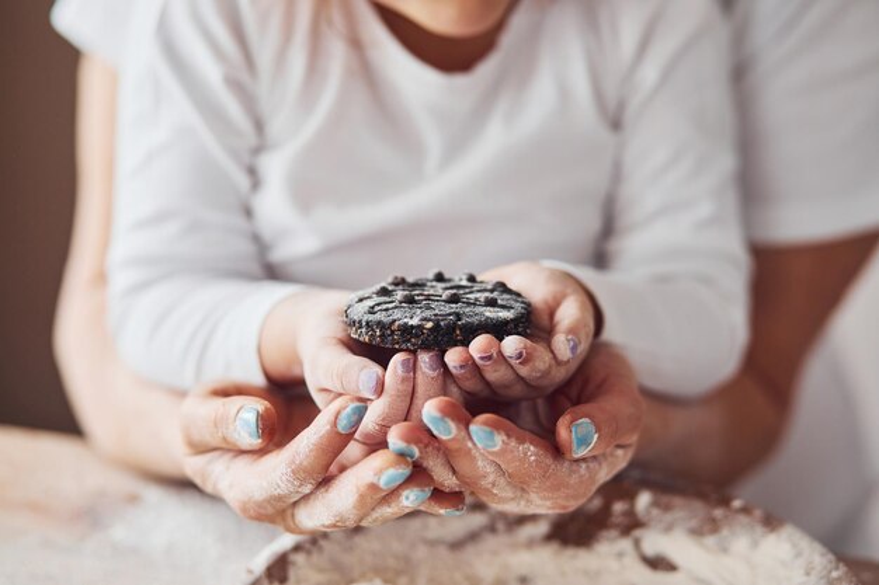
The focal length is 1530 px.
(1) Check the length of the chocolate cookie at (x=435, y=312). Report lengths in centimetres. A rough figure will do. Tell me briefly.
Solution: The real-world length of the chocolate cookie at (x=435, y=312) comes to approximately 7 cm.
